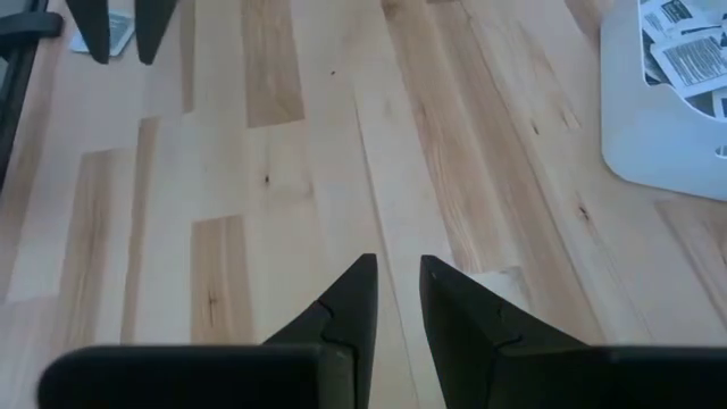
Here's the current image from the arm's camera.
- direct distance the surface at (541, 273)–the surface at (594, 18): 26 cm
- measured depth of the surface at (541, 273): 25 cm
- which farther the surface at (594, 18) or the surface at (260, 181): the surface at (594, 18)
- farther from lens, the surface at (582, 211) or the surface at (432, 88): the surface at (432, 88)
